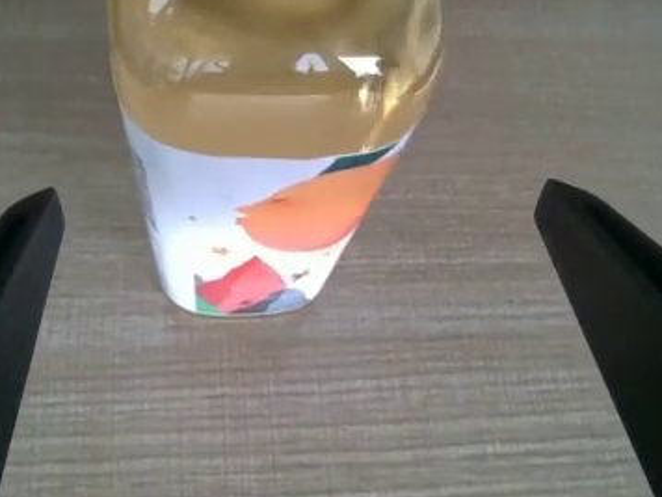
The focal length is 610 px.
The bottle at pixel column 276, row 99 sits 84 mm from the camera.
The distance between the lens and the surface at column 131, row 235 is 208 mm.
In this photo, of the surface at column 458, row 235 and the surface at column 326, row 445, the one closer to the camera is the surface at column 326, row 445.
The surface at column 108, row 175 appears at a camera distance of 214 mm.
